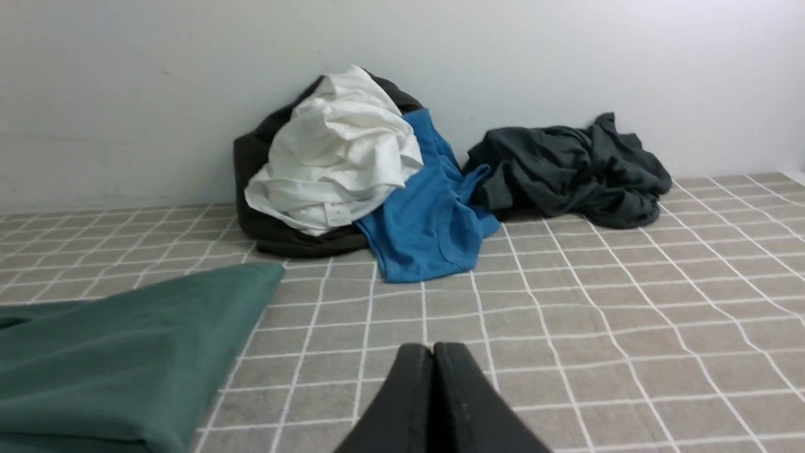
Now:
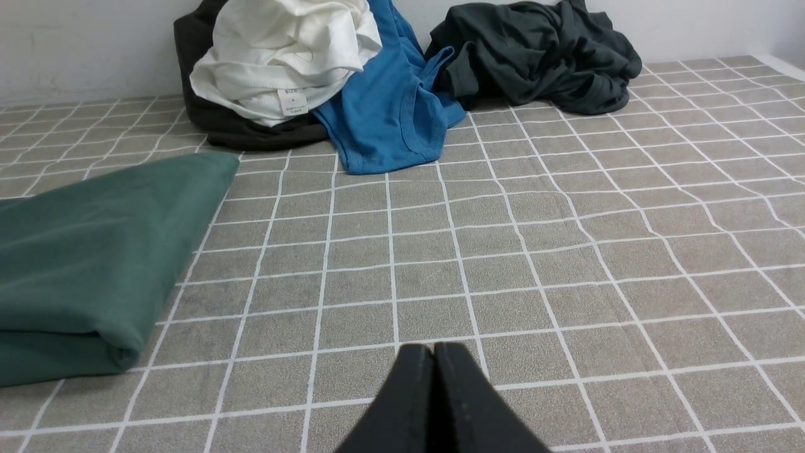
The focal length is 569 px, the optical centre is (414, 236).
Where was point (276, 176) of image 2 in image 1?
[317, 283]
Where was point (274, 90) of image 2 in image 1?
[321, 204]
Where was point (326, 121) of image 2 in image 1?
[367, 231]
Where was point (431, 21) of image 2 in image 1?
[468, 140]
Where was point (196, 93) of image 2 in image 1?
[249, 205]
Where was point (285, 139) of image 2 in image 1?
[328, 247]
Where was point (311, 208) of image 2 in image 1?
[349, 316]
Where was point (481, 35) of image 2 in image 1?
[516, 155]
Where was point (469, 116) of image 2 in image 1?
[503, 227]
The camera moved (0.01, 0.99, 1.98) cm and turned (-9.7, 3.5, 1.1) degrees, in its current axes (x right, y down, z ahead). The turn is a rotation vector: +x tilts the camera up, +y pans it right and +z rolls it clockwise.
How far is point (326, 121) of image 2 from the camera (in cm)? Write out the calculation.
Match in image 1: (367, 231)
Lens distortion: small
Corrected for the turn = (367, 231) rotated by (9.7, -3.5, -1.1) degrees = (330, 134)
Parallax in y = 134 − 121 = 13 px
Pixels from centre = 134 − 236 = -102 px
Depth = (focal length × move down − pixels from centre × move ahead) / parallax = (569 × 0.99 − (-102) × 1.98) / 13 = (563.31 − (-201.96)) / 13 = 765.27 / 13 = 58.9 cm
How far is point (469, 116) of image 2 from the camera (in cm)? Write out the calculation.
Match in image 1: (503, 227)
Lens distortion: small
Corrected for the turn = (503, 227) rotated by (9.7, -3.5, -1.1) degrees = (468, 128)
Parallax in y = 128 − 116 = 12 px
Pixels from centre = 128 − 236 = -108 px
Depth = (focal length × move down − pixels from centre × move ahead) / parallax = (569 × 0.99 − (-108) × 1.98) / 12 = (563.31 − (-213.84)) / 12 = 777.15 / 12 = 64.8 cm
